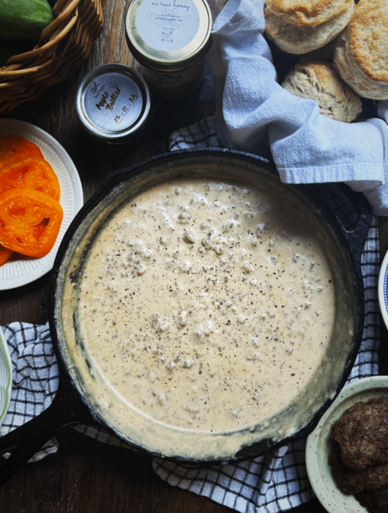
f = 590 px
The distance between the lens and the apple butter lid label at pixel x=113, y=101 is 570 millimeters.
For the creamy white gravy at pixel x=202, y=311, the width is 269 millimeters.
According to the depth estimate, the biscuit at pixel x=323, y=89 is 528 millimeters from the camera.
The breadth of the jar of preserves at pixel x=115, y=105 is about 72 millimeters.
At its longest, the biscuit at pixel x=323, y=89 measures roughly 73 millimeters.
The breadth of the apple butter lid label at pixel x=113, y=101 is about 56 millimeters.
